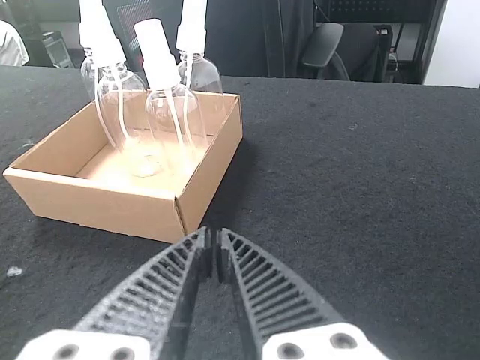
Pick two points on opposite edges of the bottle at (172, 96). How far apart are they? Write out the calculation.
True size ≈ 3.7 cm
Opposite edges: (145, 104), (192, 91)
Size in the image = sqrt((192 - 145)^2 + (104 - 91)^2) = 49 px
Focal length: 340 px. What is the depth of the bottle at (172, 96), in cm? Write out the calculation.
Depth = focal length * true size / size in the image = 340 * 3.7 / 49 = 25.7 cm
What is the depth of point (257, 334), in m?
0.086
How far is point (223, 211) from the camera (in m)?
0.278
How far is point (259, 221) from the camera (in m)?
0.265
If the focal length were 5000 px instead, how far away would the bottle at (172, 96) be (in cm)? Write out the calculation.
Depth = focal length * true size / size in the image = 5000 * 3.7 / 49 = 377.6 cm
